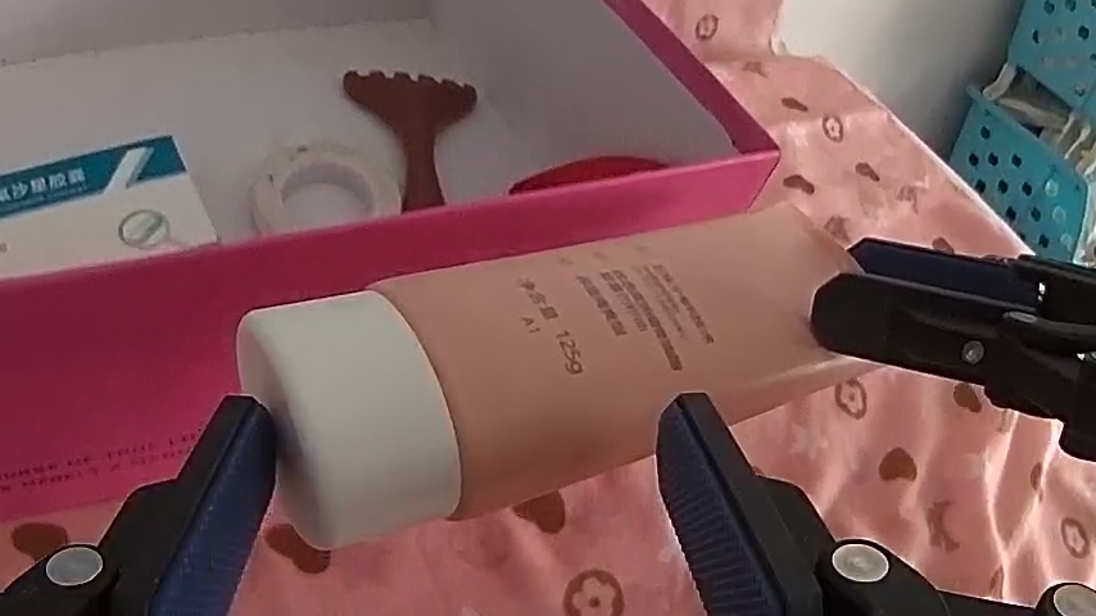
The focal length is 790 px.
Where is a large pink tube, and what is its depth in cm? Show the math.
Pixel: (596, 331)
Endpoints: (529, 255), (584, 479)
Size in the image = sqrt((584 - 529)^2 + (479 - 255)^2) = 231 px
Physical size: about 4.1 cm
Distance from the camera = focal length * physical size / size in the image = 790 * 4.1 / 231 = 14.0 cm
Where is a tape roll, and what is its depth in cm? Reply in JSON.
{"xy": [326, 168], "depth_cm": 32.4}
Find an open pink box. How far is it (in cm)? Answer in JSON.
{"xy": [18, 395], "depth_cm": 16.3}
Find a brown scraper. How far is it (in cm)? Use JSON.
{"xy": [416, 126], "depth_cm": 35.9}
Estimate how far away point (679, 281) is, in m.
0.151
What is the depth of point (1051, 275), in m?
0.181
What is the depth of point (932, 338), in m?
0.146
